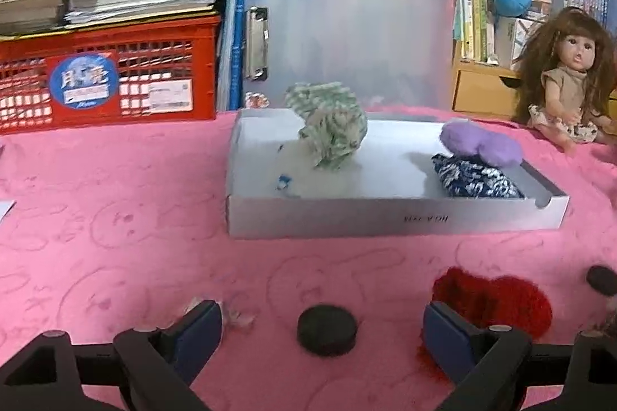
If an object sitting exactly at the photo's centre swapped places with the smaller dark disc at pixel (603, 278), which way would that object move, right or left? Right.
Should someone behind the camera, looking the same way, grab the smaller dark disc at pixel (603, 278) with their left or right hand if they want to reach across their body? Left.
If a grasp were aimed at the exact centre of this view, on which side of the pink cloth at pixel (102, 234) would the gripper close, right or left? Right.
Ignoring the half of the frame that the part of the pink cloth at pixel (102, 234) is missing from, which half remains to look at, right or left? Left.
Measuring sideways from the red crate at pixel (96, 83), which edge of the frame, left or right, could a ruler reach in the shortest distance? Left.
